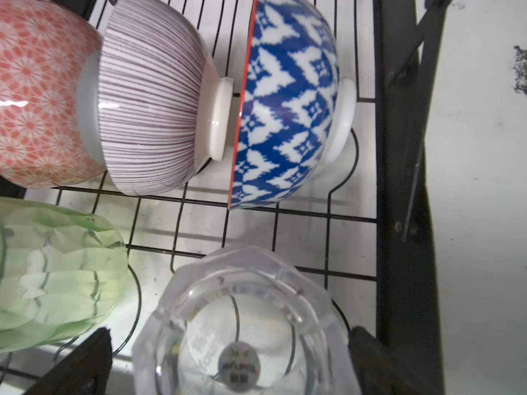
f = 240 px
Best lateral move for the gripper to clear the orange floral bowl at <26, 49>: right.
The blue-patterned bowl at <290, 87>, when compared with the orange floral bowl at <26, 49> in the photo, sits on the right.
